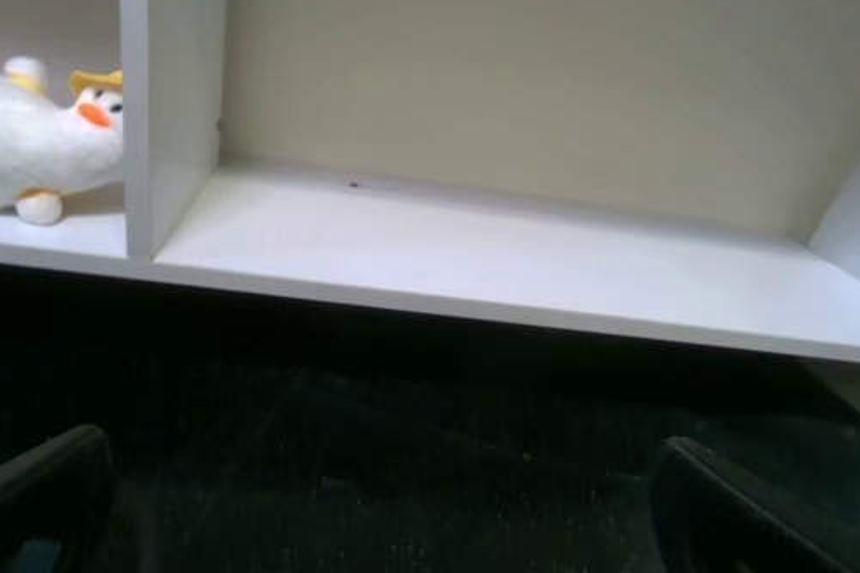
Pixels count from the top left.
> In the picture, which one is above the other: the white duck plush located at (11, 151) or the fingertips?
The white duck plush located at (11, 151).
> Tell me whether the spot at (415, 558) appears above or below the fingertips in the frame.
Below.
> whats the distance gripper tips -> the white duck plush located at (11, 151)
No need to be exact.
29 cm.
